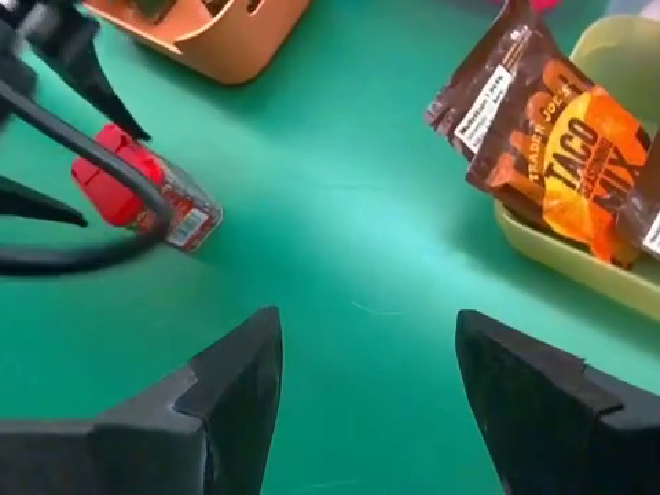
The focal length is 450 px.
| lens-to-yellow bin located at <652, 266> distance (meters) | 0.243 |
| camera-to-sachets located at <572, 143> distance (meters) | 0.222 |
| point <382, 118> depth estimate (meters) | 0.332 |
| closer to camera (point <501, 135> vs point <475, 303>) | point <501, 135> |
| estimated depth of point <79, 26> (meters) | 0.226 |
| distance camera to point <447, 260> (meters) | 0.291 |
